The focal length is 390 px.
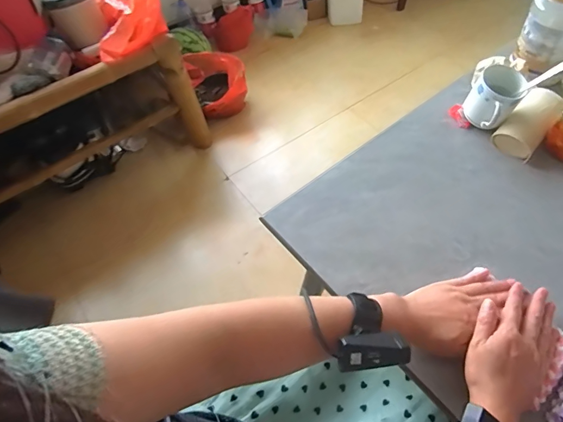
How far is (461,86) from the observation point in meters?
0.737

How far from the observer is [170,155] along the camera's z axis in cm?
153.7

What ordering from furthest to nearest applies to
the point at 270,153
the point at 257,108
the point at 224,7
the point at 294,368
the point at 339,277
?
the point at 224,7 > the point at 257,108 > the point at 270,153 > the point at 339,277 > the point at 294,368

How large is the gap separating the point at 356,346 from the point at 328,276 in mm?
171

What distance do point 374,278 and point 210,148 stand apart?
3.675ft

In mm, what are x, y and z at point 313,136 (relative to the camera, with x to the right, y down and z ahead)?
(131, -296, 1533)

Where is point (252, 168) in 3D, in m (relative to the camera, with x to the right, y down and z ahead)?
(-0.101, -0.161, 1.493)

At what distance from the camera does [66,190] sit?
151.8 cm

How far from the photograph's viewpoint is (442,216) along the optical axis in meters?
0.583

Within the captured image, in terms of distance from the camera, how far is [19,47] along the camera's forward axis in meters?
1.173

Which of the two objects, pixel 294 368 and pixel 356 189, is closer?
pixel 294 368

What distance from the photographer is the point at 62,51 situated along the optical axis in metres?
1.167

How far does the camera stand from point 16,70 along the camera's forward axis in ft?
3.778

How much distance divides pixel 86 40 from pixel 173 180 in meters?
0.522

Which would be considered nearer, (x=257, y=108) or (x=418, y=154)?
(x=418, y=154)

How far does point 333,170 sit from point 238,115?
41.46 inches

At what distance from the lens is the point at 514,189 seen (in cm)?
59.2

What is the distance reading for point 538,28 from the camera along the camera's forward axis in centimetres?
65.1

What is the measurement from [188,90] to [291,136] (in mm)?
431

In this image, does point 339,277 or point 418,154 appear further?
point 418,154

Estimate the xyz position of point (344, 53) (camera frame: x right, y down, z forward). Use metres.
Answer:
(0.297, -0.734, 1.780)

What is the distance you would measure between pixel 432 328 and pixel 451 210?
0.216 m

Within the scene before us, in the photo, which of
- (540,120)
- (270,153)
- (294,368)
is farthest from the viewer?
(270,153)
